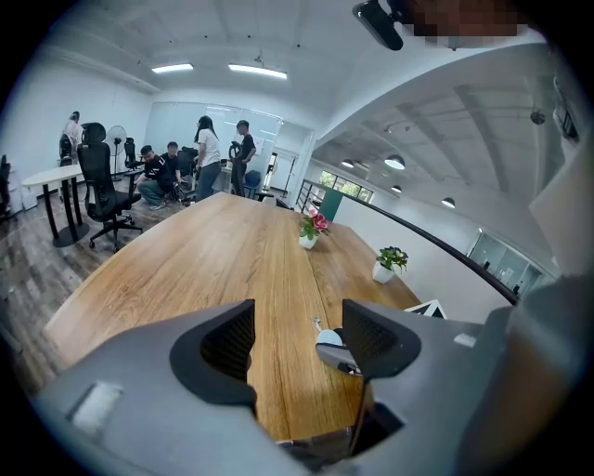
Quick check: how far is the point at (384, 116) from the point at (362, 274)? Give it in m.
Just about 4.33 metres.
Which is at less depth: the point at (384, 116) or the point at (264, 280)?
The point at (264, 280) is the nearer one.
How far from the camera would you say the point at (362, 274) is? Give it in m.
The depth is 0.50 metres.
